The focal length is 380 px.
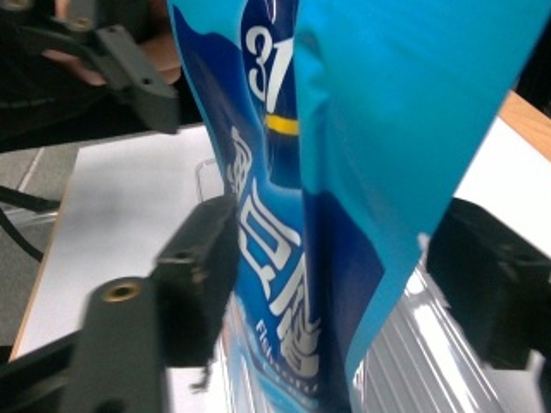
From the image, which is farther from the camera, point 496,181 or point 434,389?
point 496,181

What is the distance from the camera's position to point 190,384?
25.6 cm

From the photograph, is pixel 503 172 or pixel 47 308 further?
pixel 503 172

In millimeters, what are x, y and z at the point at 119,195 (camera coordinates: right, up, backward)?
(-166, 12, -410)

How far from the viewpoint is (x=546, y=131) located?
42.6cm

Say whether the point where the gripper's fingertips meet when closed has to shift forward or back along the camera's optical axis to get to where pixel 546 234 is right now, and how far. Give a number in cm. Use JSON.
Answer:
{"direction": "forward", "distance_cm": 19.5}

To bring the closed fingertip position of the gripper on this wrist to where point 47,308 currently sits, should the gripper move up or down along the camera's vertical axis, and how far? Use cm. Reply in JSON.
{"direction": "down", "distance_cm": 7.8}

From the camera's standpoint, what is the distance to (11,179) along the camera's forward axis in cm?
155.1

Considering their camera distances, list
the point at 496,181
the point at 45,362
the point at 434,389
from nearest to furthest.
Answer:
1. the point at 45,362
2. the point at 434,389
3. the point at 496,181

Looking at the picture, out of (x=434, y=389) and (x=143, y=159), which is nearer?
(x=434, y=389)

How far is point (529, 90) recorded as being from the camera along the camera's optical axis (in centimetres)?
131.4

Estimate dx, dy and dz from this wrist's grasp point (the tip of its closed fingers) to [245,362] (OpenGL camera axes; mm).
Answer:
(-36, -102, -151)

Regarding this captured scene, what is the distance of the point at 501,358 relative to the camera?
0.239ft

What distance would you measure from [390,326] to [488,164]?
21.9cm

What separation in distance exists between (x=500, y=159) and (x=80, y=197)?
449 mm

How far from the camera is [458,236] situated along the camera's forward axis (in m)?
0.083

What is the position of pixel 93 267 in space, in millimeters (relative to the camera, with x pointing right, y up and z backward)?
(-162, -55, -344)

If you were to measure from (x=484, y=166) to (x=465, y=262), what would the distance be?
346mm

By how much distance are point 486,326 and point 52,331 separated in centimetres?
32.6

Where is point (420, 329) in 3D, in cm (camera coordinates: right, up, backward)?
(10.5, -8.9, -26.3)

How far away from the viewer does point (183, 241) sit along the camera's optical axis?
0.256 ft

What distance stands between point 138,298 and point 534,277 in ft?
0.235

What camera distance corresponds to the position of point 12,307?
1114mm

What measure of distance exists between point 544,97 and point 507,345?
5.252 ft

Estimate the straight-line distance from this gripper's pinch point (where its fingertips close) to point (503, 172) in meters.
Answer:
0.334

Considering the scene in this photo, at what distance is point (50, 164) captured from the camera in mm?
1599

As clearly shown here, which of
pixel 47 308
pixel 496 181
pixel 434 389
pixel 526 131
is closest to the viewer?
pixel 434 389
